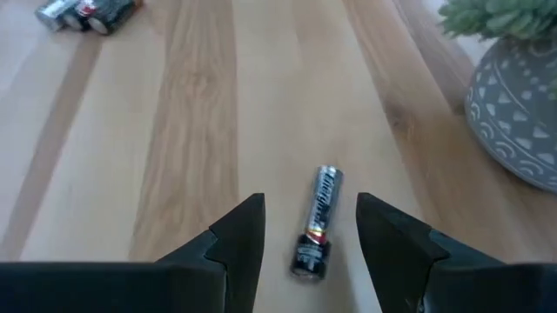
As seen by the hand camera, should the hand move up or down to line up on the black-and-copper battery at x=308, y=266? Use a full sentence. To face the black-and-copper battery at x=308, y=266 head-on, the arm should shift in its camera frame down.
Gripper aimed at the plant pot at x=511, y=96, within 5 cm? Write 1 for yes and 0 for no. 0
How far should I advance the hand so its fingertips are level with the plant pot? Use a full sentence. Along where the gripper points, the separation between its tips and the plant pot is 2.7 cm.
